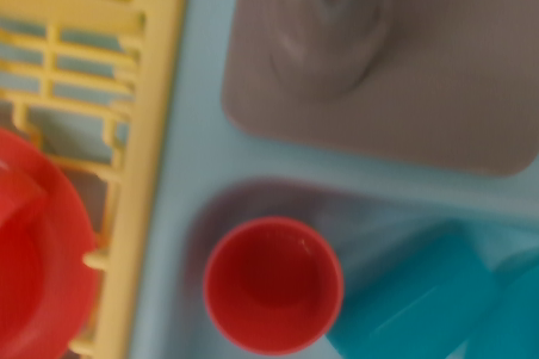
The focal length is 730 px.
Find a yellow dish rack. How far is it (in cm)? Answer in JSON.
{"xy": [140, 174], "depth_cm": 20.0}
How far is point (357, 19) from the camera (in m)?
0.132
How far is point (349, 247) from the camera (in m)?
0.265
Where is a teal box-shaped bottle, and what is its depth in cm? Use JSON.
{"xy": [410, 315], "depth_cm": 24.3}
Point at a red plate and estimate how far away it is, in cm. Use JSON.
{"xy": [50, 317], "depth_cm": 25.5}
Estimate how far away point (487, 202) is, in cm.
20.5
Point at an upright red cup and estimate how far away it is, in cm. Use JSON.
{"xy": [273, 285], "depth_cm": 26.8}
